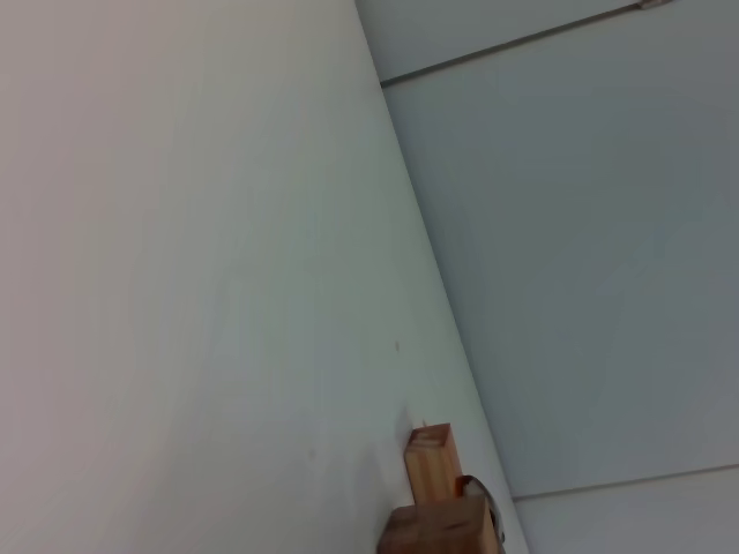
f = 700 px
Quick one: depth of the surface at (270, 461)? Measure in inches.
5.4 in

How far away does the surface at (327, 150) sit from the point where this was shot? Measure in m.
0.255 m

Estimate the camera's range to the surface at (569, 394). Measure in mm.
577 mm

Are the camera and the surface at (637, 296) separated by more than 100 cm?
nope

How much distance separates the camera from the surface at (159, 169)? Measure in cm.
12.2 cm

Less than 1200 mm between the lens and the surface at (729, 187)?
yep

